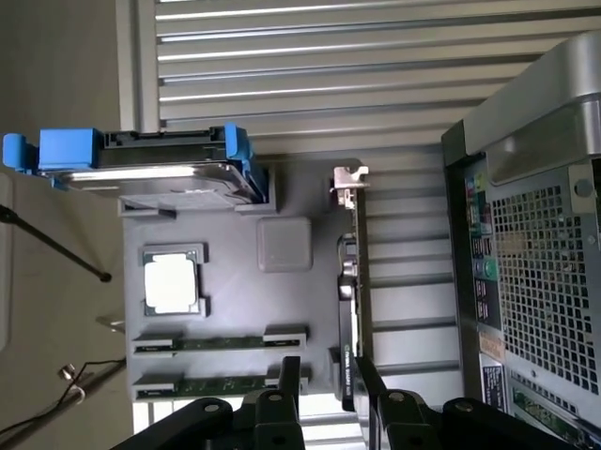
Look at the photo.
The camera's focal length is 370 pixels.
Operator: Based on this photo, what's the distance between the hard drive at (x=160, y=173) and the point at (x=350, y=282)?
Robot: 13.9 cm.
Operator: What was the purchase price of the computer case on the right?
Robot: The photo cannot show that.
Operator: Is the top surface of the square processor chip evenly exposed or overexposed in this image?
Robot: It is overexposed.
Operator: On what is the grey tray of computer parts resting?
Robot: A ridged, slatted metallic surface.
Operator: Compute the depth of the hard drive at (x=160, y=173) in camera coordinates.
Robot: 18.7 cm.
